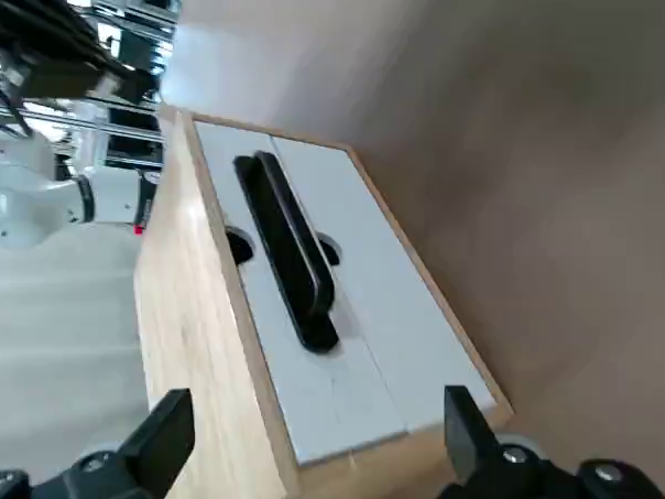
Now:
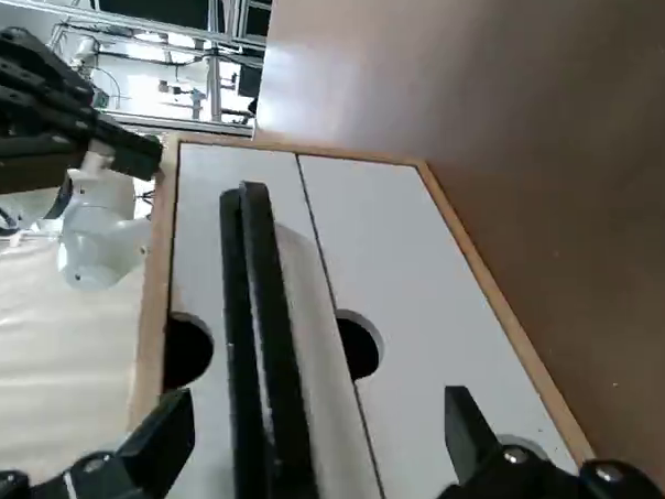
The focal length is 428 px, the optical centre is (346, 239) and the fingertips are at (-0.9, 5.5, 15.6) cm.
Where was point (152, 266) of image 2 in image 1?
[206, 198]
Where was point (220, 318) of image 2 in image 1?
[255, 231]
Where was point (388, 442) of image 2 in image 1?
[356, 297]
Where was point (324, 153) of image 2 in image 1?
[288, 136]
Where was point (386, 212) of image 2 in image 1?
[332, 178]
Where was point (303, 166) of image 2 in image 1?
[277, 145]
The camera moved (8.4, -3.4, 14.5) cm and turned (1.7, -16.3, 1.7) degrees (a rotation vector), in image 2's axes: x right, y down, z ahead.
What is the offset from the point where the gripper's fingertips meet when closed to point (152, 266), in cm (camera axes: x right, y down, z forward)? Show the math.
Match in image 1: (206, 198)
Lens distortion: small
Corrected for the turn = (206, 198) rotated by (-1.7, 16.3, -1.7) degrees = (332, 215)
Shift in x = 332 - 152 = 180 px
Pixels from centre = 332 - 346 = -14 px
Depth = (focal length * move right - pixels from centre * move ahead) / shift = (428 * 8.4 - (-14) * 14.5) / 180 = (3595.2 - (-203)) / 180 = 3798.2 / 180 = 21.1 cm
Right of the camera = (x - centre x) * depth / focal length = (152 - 346) * 21.1 / 428 = -9.6 cm
Down from the camera = (y - centre y) * depth / focal length = (266 - 239) * 21.1 / 428 = 1.3 cm
Offset = (right, down, depth) - fingertips = (-9.6, 1.3, 21.1) - (-0.9, 5.5, 15.6) = (-8.7, -4.2, 5.5) cm
Between the fingers? no
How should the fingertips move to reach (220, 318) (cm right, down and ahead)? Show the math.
Match in image 1: (255, 231)
Lens distortion: small
Corrected for the turn = (255, 231) rotated by (-1.7, 16.3, -1.7) degrees = (378, 245)
Shift in x = 378 - 220 = 158 px
Pixels from centre = 378 - 346 = 32 px
Depth = (focal length * move right - pixels from centre * move ahead) / shift = (428 * 8.4 - 32 * 14.5) / 158 = (3595.2 - 464) / 158 = 3131.2 / 158 = 19.8 cm
Right of the camera = (x - centre x) * depth / focal length = (220 - 346) * 19.8 / 428 = -5.8 cm
Down from the camera = (y - centre y) * depth / focal length = (318 - 239) * 19.8 / 428 = 3.7 cm
Offset = (right, down, depth) - fingertips = (-5.8, 3.7, 19.8) - (-0.9, 5.5, 15.6) = (-4.9, -1.8, 4.2) cm
Between the fingers? no
